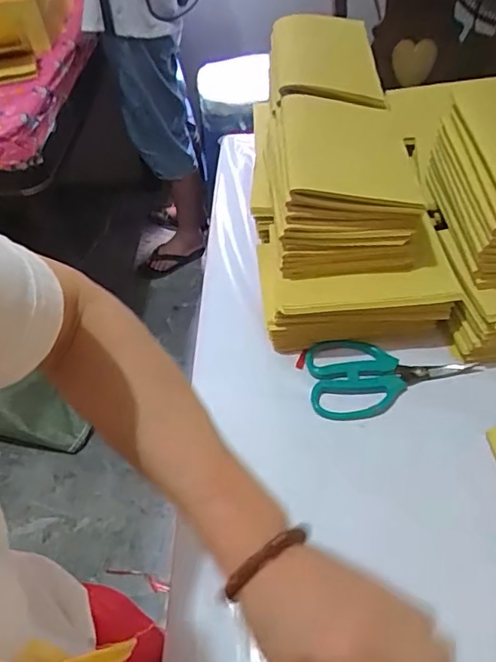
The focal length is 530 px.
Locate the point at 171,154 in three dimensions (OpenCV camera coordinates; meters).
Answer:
(-0.249, -0.573, 1.703)

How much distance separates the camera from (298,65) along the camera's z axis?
72.0 cm

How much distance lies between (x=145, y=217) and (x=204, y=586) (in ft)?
6.288

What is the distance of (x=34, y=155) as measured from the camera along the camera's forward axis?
1092 mm

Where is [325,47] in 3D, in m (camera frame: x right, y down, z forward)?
(0.099, -0.364, 0.668)

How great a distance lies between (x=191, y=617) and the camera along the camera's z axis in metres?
0.365

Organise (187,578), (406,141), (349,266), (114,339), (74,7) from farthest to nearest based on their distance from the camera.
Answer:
(74,7) → (406,141) → (349,266) → (187,578) → (114,339)

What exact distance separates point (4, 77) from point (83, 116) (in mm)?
484

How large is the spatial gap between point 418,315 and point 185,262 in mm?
1634

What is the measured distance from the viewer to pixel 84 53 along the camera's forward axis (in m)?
1.343

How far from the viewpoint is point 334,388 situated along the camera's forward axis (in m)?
0.481

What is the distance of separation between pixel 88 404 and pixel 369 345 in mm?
277

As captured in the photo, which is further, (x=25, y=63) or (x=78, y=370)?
(x=25, y=63)

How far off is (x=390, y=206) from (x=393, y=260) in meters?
0.059

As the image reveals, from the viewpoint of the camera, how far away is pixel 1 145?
106.4cm

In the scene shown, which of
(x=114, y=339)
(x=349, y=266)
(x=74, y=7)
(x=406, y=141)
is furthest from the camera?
(x=74, y=7)

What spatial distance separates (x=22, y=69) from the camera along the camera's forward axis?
1.217 metres

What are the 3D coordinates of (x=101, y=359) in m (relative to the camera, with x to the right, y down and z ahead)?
(-0.089, 0.017, 0.323)

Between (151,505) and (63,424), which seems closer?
(151,505)

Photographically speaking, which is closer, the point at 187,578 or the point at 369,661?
the point at 369,661

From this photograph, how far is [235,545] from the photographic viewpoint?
29.4 cm

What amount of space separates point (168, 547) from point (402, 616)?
112.3cm

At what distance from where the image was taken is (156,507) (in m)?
1.362
